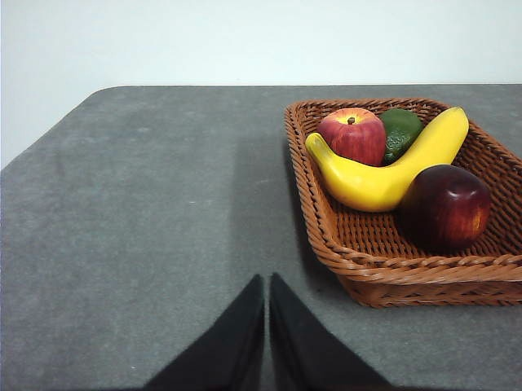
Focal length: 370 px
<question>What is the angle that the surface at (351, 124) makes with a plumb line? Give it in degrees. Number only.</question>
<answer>84</answer>
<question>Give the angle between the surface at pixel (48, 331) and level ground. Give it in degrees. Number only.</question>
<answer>0</answer>
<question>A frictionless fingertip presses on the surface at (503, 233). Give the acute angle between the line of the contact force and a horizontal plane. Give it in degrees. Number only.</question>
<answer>31</answer>
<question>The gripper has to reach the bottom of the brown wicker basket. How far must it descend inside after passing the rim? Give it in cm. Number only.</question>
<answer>5.3</answer>
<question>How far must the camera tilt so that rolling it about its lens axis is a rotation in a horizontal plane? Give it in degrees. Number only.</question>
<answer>57</answer>
